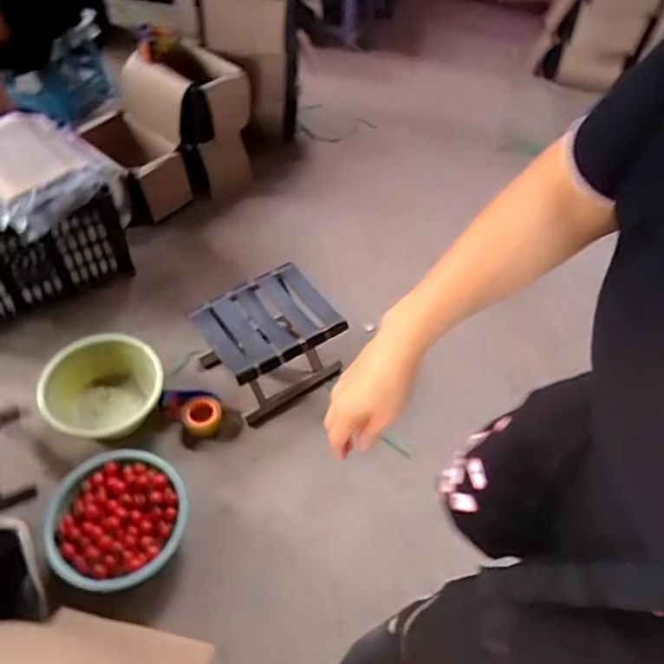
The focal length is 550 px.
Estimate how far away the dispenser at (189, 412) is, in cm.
130.1
